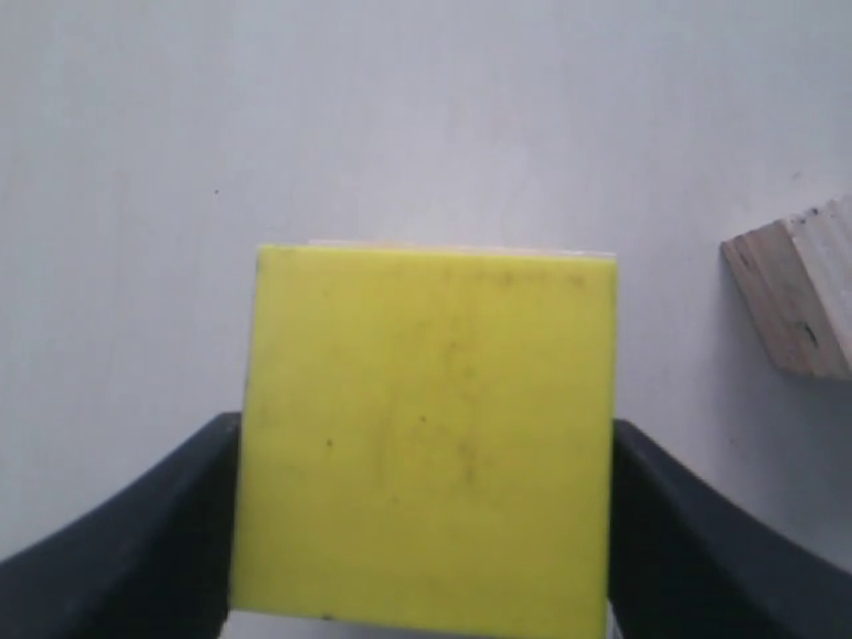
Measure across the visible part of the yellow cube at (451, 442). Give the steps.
True size ≈ 5.8 cm
Opposite edges: (243, 433), (610, 449)
Size in pixels = sqrt((610 - 243)^2 + (449 - 433)^2) = 367 px
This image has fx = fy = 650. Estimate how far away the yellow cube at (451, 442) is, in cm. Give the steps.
Depth = focal length * true size / size in pixels = 650 * 5.8 / 367 = 10.3 cm
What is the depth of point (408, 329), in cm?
10.5
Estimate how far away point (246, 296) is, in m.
0.25
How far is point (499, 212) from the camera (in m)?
0.25
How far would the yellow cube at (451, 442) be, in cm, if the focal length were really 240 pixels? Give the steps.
Depth = focal length * true size / size in pixels = 240 * 5.8 / 367 = 3.8 cm
